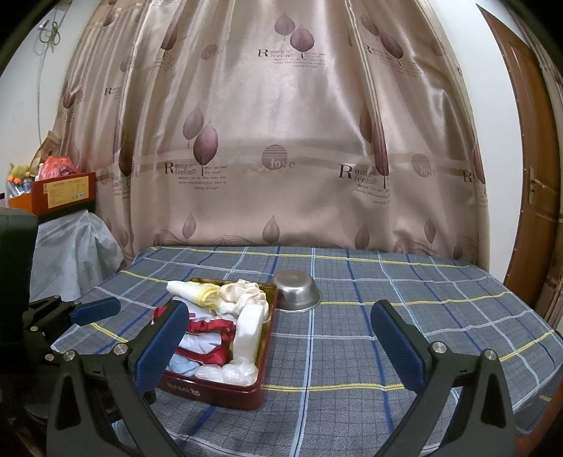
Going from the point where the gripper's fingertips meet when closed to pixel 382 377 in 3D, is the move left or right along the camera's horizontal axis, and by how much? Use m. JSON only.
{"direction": "right", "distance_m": 0.138}

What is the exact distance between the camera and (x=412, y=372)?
0.06m

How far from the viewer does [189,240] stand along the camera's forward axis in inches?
28.42

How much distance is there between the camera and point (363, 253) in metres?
0.64

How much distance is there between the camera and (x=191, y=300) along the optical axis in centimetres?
28.5

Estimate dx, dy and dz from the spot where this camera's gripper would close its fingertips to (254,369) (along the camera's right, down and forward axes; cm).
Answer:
(-3.2, 11.9, 9.3)

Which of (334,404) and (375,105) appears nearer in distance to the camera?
(334,404)

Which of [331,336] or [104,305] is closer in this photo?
[104,305]

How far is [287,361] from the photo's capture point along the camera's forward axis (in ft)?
0.89

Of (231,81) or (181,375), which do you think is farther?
(231,81)

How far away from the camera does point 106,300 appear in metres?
0.15

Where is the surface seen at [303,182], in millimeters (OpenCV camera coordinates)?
(70, -166, 630)

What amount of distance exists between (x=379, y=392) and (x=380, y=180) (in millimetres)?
521

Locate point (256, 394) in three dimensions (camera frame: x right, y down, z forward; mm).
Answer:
(-25, 166, 186)

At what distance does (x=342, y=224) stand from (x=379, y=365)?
466mm

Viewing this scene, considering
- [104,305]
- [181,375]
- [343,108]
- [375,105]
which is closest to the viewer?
[104,305]

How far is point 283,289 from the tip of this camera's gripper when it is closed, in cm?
29.1

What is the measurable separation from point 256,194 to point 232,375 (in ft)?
1.76

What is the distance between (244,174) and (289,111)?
0.25m

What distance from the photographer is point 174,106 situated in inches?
23.49

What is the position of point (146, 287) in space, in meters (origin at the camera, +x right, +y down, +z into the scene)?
(-0.322, 0.118, 0.443)

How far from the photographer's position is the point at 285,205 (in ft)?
2.16

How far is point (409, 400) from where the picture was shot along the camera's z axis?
0.581 ft

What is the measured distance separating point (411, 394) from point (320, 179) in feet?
1.89

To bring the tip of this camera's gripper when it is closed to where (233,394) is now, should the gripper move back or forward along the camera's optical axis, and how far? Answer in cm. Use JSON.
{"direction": "forward", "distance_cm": 5.2}

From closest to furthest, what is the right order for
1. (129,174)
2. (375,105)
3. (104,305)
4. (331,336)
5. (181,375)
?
(104,305) < (181,375) < (331,336) < (375,105) < (129,174)

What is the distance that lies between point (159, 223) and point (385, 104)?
2.909ft
